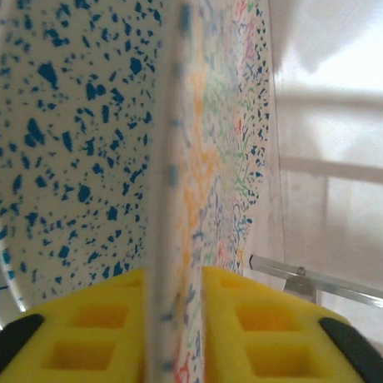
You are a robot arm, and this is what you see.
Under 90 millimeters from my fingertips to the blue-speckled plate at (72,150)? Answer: yes
